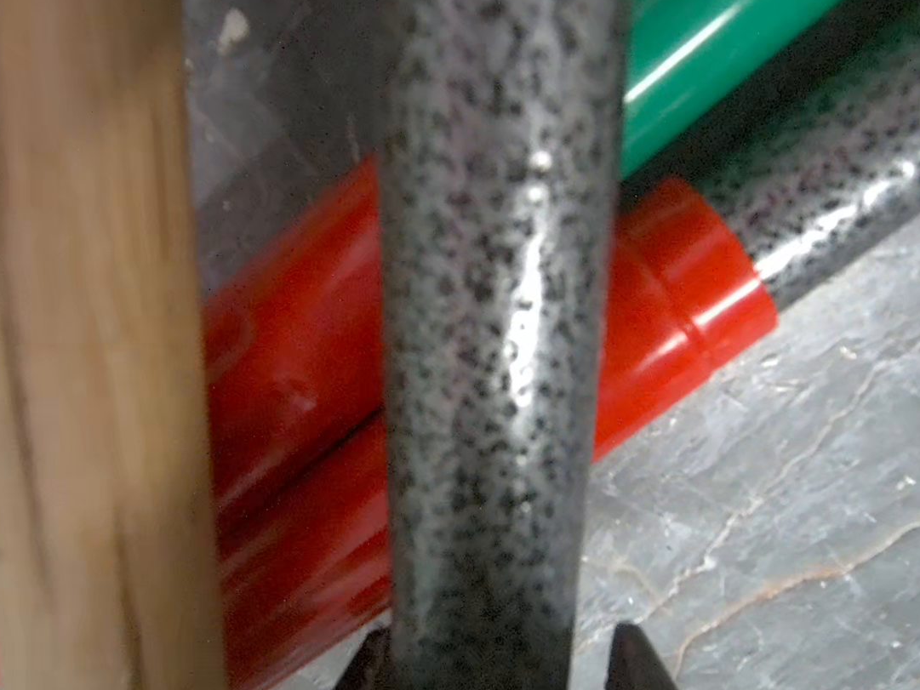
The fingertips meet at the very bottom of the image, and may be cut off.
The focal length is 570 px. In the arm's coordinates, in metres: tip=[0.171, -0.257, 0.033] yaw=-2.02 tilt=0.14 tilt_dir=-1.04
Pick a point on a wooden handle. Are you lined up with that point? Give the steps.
Wooden handle: at (49, 293)
Going straight down, the gripper lands at: (490, 573)
Offset right in the image ≈ -0.040 m
Offset up in the image ≈ 0.067 m
Image right, in the arm's axes = (cos(yaw), sin(yaw)) = (cos(-2.02), sin(-2.02)) = (-0.434, -0.901)
Image up, in the arm's axes = (-sin(yaw), cos(yaw)) = (0.901, -0.434)
Move = offset right × image right + offset up × image up = -0.040 × (-0.434, -0.901) + 0.067 × (0.901, -0.434) = (0.078, 0.007) m
Target = tip + move = (0.171, -0.257) + (0.078, 0.007) = (0.249, -0.250) m
Distance to move = √(0.078² + 0.007²) = 0.078 m
Lined up (within 0.02 m)? 0.078 ≥ 0.02, so no
